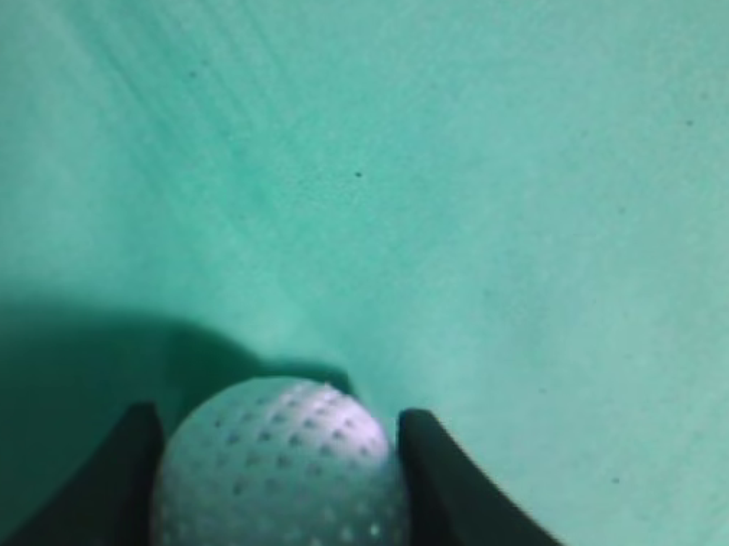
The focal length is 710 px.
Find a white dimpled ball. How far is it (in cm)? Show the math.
Pixel: (280, 523)
Opposite edges: (153, 501), (406, 501)
Size in pixels = 406 - 153 = 253 px
Actual size ≈ 3.5 cm
Depth = focal length × actual size / size in pixels = 710 × 3.5 / 253 = 9.8 cm
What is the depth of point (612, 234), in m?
0.124
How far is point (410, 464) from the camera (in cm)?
10.0
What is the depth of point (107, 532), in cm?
7.8
